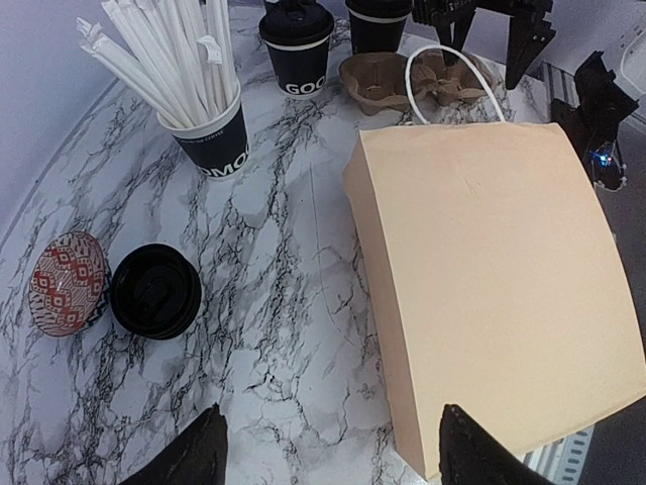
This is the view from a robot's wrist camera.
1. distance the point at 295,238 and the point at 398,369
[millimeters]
181 mm or so.
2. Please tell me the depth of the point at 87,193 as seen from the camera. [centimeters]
Looks like 38.7 cm.
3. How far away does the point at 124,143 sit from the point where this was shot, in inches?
The point at 124,143 sits about 16.4 in away.
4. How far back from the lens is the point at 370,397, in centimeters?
Somewhere near 29.5 cm.
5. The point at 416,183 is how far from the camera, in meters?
The point at 416,183 sits about 0.250 m away.
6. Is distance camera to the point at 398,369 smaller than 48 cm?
Yep
